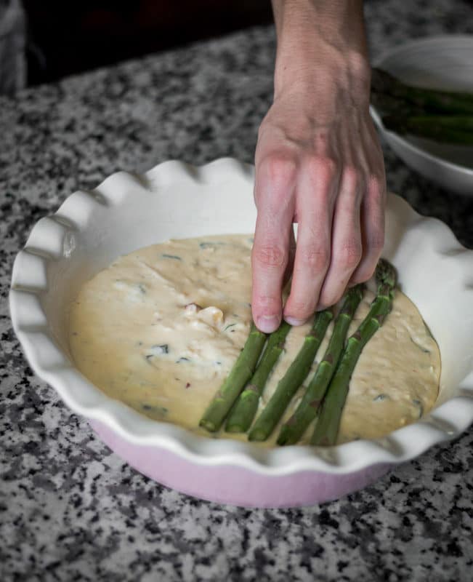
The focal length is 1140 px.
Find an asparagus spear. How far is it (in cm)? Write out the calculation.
Pixel: (352, 355)
Opposite edges: (317, 444), (391, 266)
Span in the image = sqrt((391 - 317)^2 + (444 - 266)^2) = 193 px
Actual span: about 10.5 cm
Depth = focal length * actual span / span in the image = 1140 * 10.5 / 193 = 62.0 cm
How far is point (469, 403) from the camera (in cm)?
55.8
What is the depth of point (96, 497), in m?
0.59
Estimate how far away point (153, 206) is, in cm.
69.7
